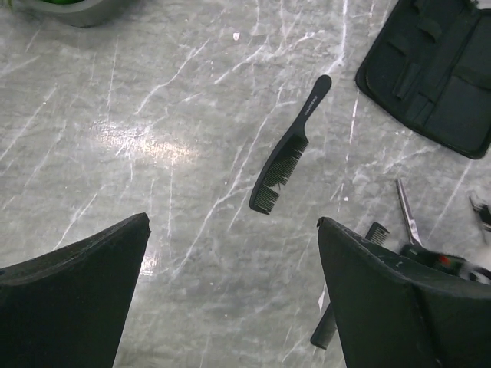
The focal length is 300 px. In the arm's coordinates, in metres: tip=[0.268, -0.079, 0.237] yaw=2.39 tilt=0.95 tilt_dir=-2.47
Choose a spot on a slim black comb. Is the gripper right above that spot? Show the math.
Slim black comb: pixel (280, 165)
Going straight down, the gripper lands at: (202, 209)
Gap right in the image ≈ 0.099 m
Gap up in the image ≈ 0.058 m
Image right, in the arm's axes = (cos(yaw), sin(yaw)) = (cos(2.39), sin(2.39)) = (-0.731, 0.683)
Image up, in the arm's axes = (-sin(yaw), cos(yaw)) = (-0.683, -0.731)
Move = gap right · image right + gap up · image up = 0.099 · (-0.731, 0.683) + 0.058 · (-0.683, -0.731) = (-0.112, 0.025) m
New position = tip + move = (0.268, -0.079) + (-0.112, 0.025) = (0.156, -0.054) m
Length of the move = √((-0.112)² + 0.025²) = 0.115 m
Lined up (within 0.02 m)? 0.115 ≥ 0.02, so no
